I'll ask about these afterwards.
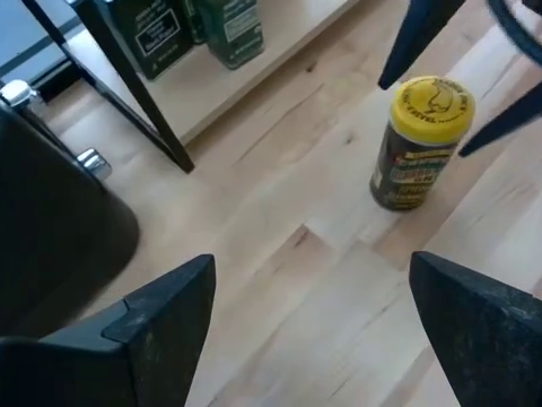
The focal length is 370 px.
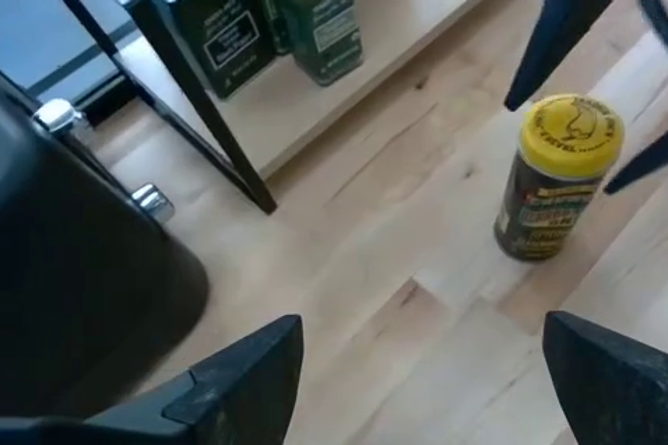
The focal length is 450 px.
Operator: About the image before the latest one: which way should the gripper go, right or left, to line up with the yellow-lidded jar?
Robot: right
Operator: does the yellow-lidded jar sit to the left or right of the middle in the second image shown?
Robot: right
